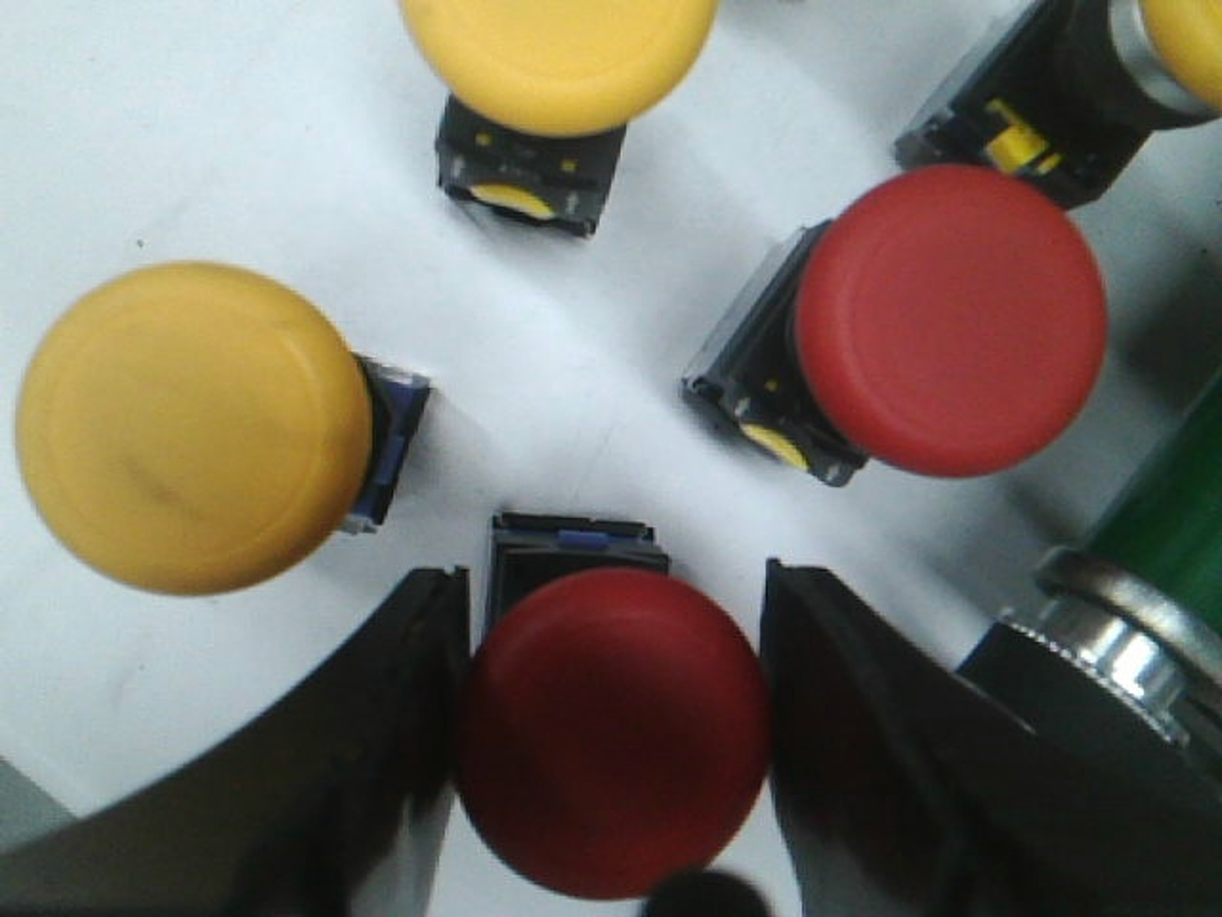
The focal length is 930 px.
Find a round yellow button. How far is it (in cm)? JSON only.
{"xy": [197, 425], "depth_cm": 10.4}
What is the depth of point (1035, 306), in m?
0.114
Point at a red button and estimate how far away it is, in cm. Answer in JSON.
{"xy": [951, 310], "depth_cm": 11.3}
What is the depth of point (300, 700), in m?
0.085
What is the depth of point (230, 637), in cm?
17.7
